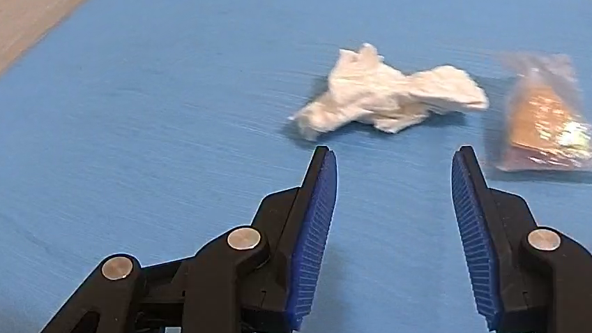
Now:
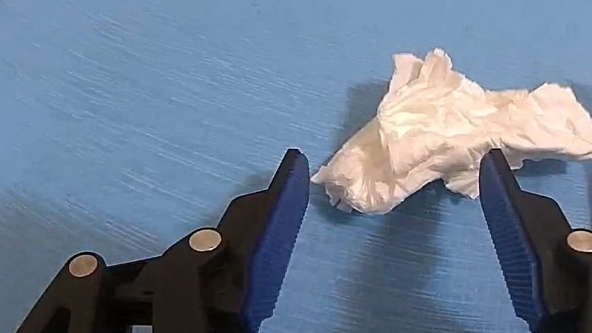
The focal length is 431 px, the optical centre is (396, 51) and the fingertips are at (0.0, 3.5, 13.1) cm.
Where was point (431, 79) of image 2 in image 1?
[363, 60]
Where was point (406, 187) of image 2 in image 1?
[345, 114]
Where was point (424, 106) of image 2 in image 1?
[357, 75]
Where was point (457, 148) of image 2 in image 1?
[378, 94]
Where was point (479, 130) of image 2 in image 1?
[393, 88]
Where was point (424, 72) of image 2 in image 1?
[358, 57]
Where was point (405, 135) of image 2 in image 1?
[344, 85]
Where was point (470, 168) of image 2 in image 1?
[388, 110]
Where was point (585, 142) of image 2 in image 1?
[469, 96]
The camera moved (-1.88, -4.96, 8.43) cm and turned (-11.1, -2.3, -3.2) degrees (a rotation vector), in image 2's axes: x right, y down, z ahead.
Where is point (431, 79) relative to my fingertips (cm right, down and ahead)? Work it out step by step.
Same point in image 1: (363, 60)
Lens distortion: small
Without the rotation = (363, 60) rotated by (11.1, 2.3, 3.2) degrees = (382, -26)
Shift in y = -26 - 79 = -105 px
Pixels from centre = -26 - 51 = -77 px
Depth = (focal length * move down - pixels from centre * move ahead) / shift = (431 * (-4.96) - (-77) * 8.43) / (-105) = (-2137.76 - (-649.11)) / (-105) = -1488.65 / (-105) = 14.2 cm
Right of the camera = (x - centre x) * depth / focal length = (431 - 396) * 14.2 / 431 = 1.2 cm
Down from the camera = (y - centre y) * depth / focal length = (79 - 51) * 14.2 / 431 = 0.9 cm
Offset = (right, down, depth) - fingertips = (1.2, 0.9, 14.2) - (0.0, 3.5, 13.1) = (1.2, -2.6, 1.1) cm
Between the fingers? no
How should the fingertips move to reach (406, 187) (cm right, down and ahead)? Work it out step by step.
Same point in image 1: (345, 114)
Lens distortion: small
Without the rotation = (345, 114) rotated by (11.1, 2.3, 3.2) degrees = (362, 28)
Shift in y = 28 - 187 = -159 px
Pixels from centre = 28 - 51 = -23 px
Depth = (focal length * move down - pixels from centre * move ahead) / shift = (431 * (-4.96) - (-23) * 8.43) / (-159) = (-2137.76 - (-193.89)) / (-159) = -1943.87 / (-159) = 12.2 cm
Right of the camera = (x - centre x) * depth / focal length = (406 - 396) * 12.2 / 431 = 0.3 cm
Down from the camera = (y - centre y) * depth / focal length = (187 - 51) * 12.2 / 431 = 3.8 cm
Offset = (right, down, depth) - fingertips = (0.3, 3.8, 12.2) - (0.0, 3.5, 13.1) = (0.3, 0.3, -0.9) cm
Between the fingers? yes
